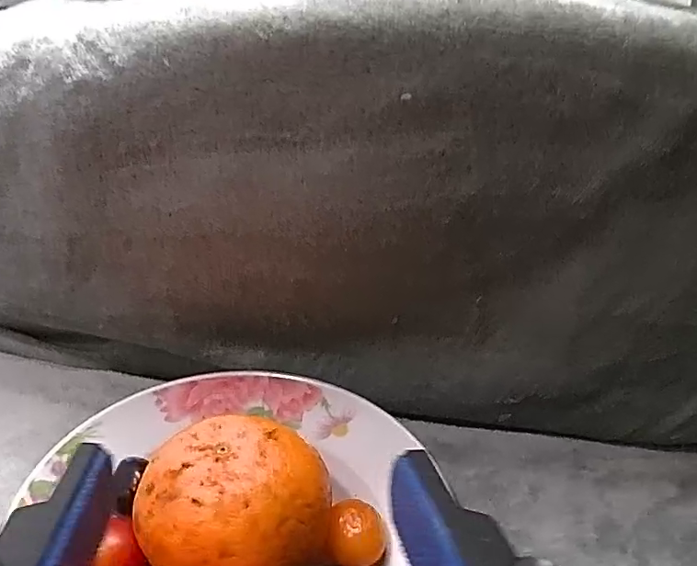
Question: Please verify whether the lens is less than 300 millimeters from the plate at pixel (368, 419). Return a boolean.
Answer: true

Question: The surface at (270, 337) vs the surface at (317, 121): is the first one nearer the camera? Return a boolean.
Answer: false

Question: Camera-to-surface at (115, 29) range? Answer in a sentence.
Answer: The camera's distance to the surface at (115, 29) comes out to 203 millimeters.

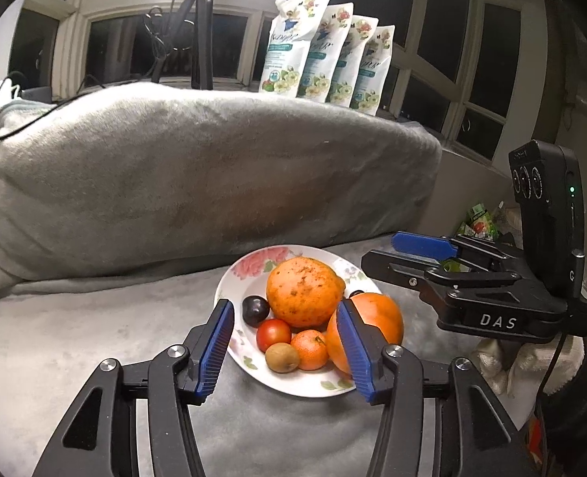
Question: Please verify whether the lens is less than 100 millimeters from the brown fruit at pixel (282, 357). Return a boolean.
Answer: false

Question: The surface at (281, 72) vs the surface at (254, 335): is the first one nearer the camera? Return a boolean.
Answer: false

Question: Camera-to-surface at (178, 219) range? Answer in a sentence.
Answer: The camera's distance to the surface at (178, 219) comes out to 212 millimeters.

